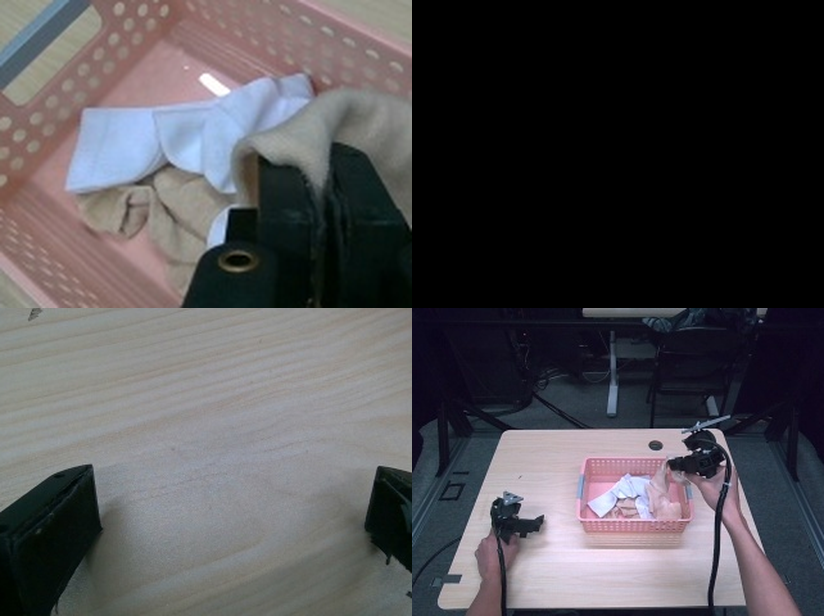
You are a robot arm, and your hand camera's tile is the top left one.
Find the depth of the beige cloth sock located at (403, 146).
About 0.134 meters
what's the real distance the pink perforated plastic basket located at (8, 122) to the beige cloth sock located at (403, 146)
About 0.260 meters
Taking depth into account, what's the distance between pixel (321, 173) and pixel (330, 8)?
About 0.196 meters
depth of the pink perforated plastic basket located at (8, 122)
About 0.324 meters
